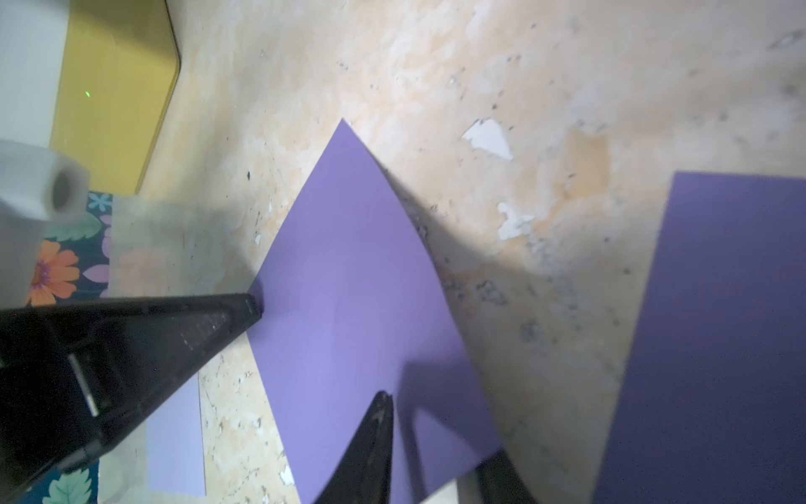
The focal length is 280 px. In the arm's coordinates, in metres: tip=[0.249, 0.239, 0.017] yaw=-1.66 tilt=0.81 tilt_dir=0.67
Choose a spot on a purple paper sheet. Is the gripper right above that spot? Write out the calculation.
Purple paper sheet: pixel (706, 439)
Where the gripper would land: (423, 402)
Offset right in the image: about 0.072 m
Offset up in the image: about 0.007 m (as if seen from straight overhead; perspective puts the point's pixel below the landing spot)
Image right, in the arm's axes = (cos(yaw), sin(yaw)) = (cos(-1.66), sin(-1.66)) = (-0.089, -0.996)
Image up, in the arm's axes = (-sin(yaw), cos(yaw)) = (0.996, -0.089)
Move = offset right * image right + offset up * image up = 0.072 * (-0.089, -0.996) + 0.007 * (0.996, -0.089) = (0.001, -0.072) m
Goal = tip + move = (0.249, 0.239) + (0.001, -0.072) = (0.250, 0.167) m
Length of the move = sqrt(0.001^2 + (-0.072)^2) = 0.072 m
Lined up (within 0.02 m)? 0.072 >= 0.02, so no
